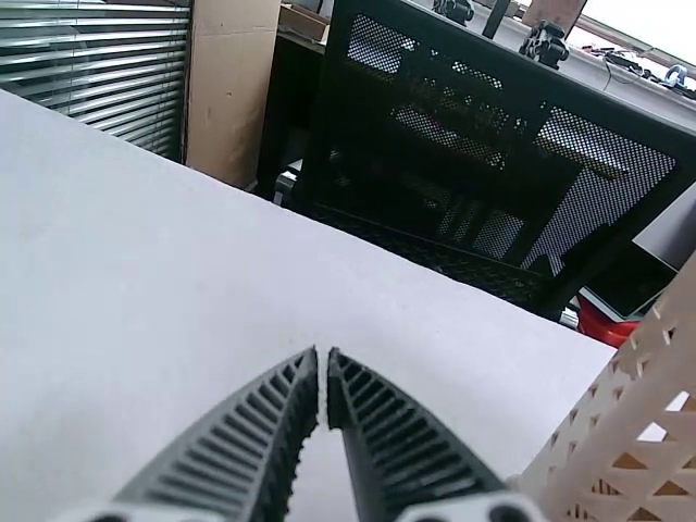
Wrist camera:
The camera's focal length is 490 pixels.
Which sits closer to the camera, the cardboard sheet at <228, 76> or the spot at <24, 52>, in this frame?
the spot at <24, 52>
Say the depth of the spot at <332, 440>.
approximately 9.5in
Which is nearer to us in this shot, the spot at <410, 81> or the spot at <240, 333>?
the spot at <240, 333>
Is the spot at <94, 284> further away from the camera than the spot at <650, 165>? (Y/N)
N
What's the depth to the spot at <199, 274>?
approximately 12.2in
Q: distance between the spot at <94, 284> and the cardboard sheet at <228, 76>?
approximately 34.0in
